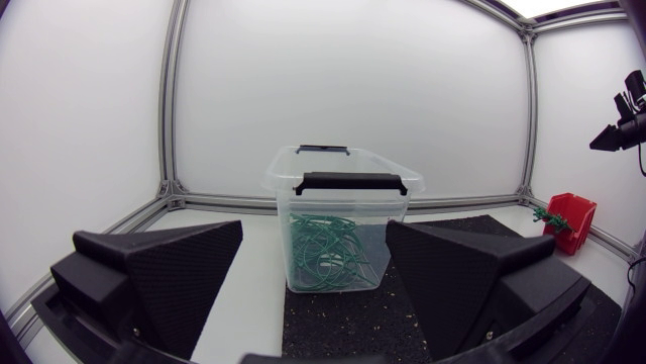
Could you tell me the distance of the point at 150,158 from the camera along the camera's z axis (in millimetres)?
510

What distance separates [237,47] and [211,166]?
1.149 ft

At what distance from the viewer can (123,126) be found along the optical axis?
384 mm

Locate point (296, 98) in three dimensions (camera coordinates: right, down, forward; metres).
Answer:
(-0.047, -0.178, 0.596)

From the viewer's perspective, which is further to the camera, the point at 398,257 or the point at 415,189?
the point at 415,189

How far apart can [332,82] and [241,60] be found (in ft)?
0.857

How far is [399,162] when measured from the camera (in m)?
0.644

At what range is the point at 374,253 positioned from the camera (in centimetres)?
27.2

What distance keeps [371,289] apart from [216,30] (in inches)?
28.74

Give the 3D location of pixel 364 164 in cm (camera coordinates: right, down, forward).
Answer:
(10.4, -0.1, 45.7)

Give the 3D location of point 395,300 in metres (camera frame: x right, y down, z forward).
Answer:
(0.116, 0.193, 0.270)

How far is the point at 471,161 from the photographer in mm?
658

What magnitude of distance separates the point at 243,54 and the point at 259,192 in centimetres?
39.6

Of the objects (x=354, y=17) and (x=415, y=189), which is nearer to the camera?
(x=415, y=189)

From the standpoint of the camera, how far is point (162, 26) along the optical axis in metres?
0.453

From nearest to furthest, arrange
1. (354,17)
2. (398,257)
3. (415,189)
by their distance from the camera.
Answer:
(398,257) < (415,189) < (354,17)

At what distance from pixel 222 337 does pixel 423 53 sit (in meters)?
0.805

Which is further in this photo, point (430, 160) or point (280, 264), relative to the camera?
point (430, 160)

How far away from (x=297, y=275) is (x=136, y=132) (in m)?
0.499

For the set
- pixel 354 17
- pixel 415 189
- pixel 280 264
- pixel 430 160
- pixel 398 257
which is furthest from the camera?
pixel 430 160

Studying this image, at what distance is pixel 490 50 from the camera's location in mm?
586

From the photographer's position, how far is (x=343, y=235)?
256 millimetres

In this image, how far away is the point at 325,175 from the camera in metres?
0.233
